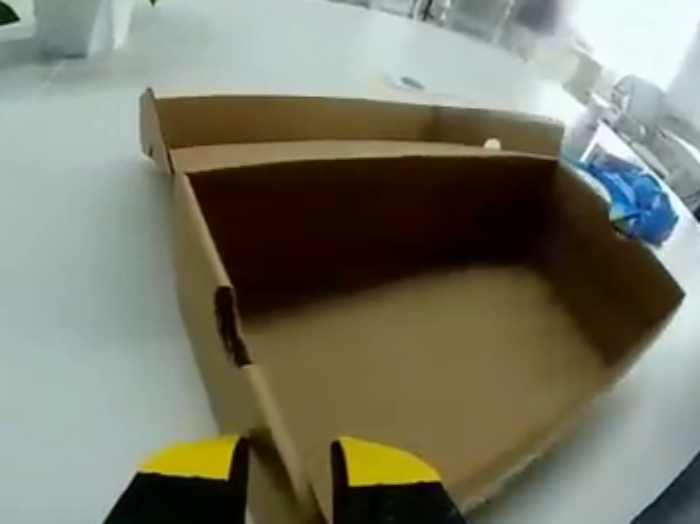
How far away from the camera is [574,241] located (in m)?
0.287

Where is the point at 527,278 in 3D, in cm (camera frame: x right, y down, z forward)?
(13.9, 1.4, 30.4)

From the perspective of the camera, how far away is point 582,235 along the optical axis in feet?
0.921

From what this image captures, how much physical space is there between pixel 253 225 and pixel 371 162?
0.065 m

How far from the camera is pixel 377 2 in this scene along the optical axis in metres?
2.283

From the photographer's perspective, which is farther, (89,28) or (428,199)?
(89,28)

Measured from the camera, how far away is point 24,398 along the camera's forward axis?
15.0 cm

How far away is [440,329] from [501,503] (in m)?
0.110

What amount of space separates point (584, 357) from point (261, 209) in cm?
24.4

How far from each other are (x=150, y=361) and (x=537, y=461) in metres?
0.225

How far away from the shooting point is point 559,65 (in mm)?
3727

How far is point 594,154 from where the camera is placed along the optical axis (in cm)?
51.2

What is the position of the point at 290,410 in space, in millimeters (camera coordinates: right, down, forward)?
(-26, 69, 182)

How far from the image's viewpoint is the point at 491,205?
0.910 ft

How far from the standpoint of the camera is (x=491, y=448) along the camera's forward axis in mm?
194

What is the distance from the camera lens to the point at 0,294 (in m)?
0.180

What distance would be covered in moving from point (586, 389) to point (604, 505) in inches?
3.27

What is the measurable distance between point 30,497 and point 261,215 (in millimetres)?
174

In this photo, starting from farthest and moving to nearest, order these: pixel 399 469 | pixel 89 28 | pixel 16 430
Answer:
1. pixel 89 28
2. pixel 16 430
3. pixel 399 469

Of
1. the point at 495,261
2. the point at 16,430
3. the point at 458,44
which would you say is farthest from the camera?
the point at 458,44

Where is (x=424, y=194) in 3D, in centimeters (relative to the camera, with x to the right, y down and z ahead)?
(4.4, -3.9, 23.7)

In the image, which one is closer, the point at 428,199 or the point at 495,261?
the point at 428,199

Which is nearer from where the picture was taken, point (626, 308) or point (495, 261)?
point (626, 308)
